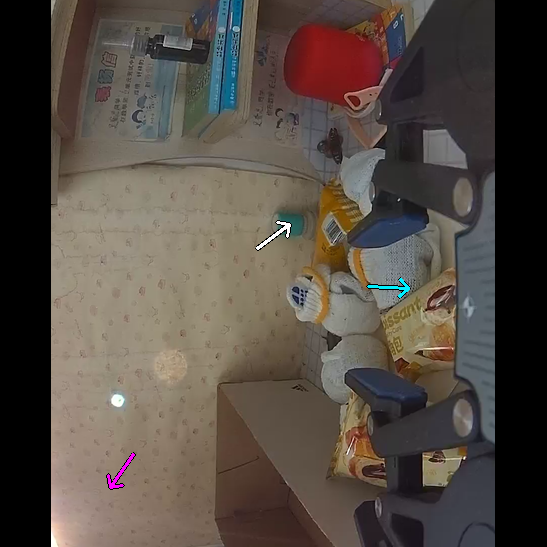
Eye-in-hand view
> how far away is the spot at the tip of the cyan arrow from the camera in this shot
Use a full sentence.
The camera sees the spot at the tip of the cyan arrow at a depth of 26.3cm.
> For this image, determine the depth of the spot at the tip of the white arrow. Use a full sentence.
The range from the camera to the spot at the tip of the white arrow is 43.1cm.
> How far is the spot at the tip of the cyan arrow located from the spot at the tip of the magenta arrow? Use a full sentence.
Measured point to point, the spot at the tip of the cyan arrow and the spot at the tip of the magenta arrow are 45.4cm apart.
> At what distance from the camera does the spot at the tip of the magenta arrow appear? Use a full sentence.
The distance between the lens and the spot at the tip of the magenta arrow is 41.9cm.
